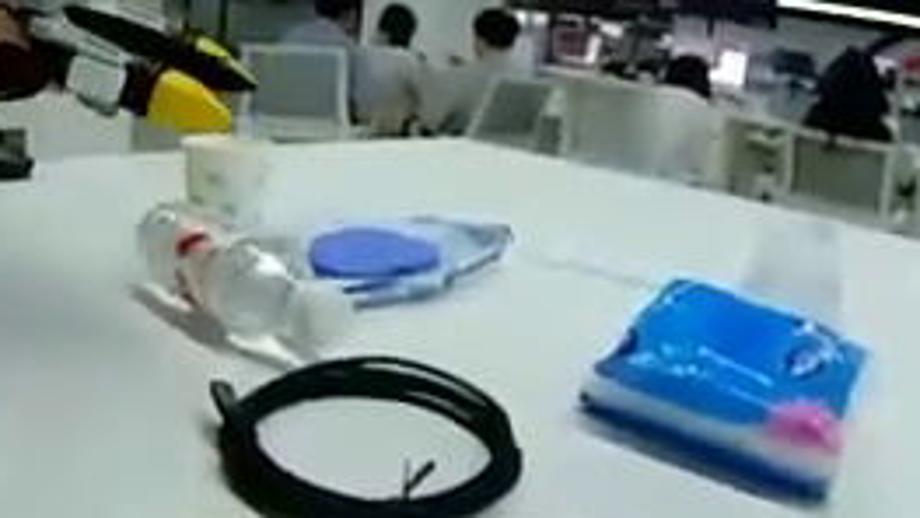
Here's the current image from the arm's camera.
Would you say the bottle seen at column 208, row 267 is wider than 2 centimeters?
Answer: yes
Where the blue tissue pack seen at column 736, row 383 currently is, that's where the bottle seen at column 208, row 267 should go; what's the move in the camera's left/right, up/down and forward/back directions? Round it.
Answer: right: 27 centimeters, down: 5 centimeters, back: 7 centimeters
